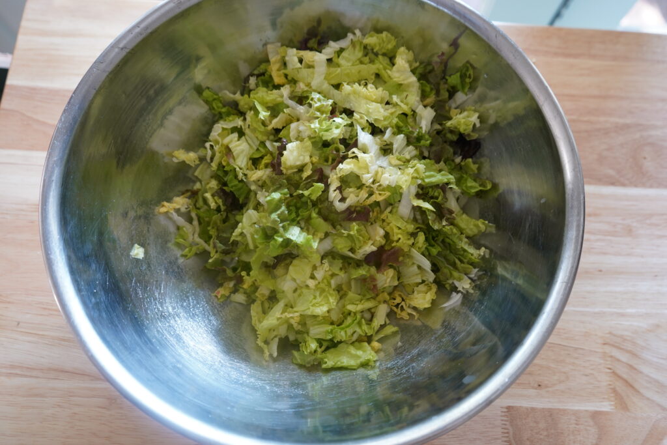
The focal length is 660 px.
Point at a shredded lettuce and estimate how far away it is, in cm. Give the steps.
Pixel: (335, 194)
Edges: (277, 354), (394, 39)
Span in pixels = √((394 − 277)² + (354 − 39)²) = 336 px
Physical span ≈ 20.0 cm
Distance from the camera = focal length × physical span ÷ span in pixels = 660 × 20.0 ÷ 336 = 39.3 cm
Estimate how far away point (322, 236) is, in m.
0.39
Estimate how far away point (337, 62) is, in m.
0.40
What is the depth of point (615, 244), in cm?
42.5
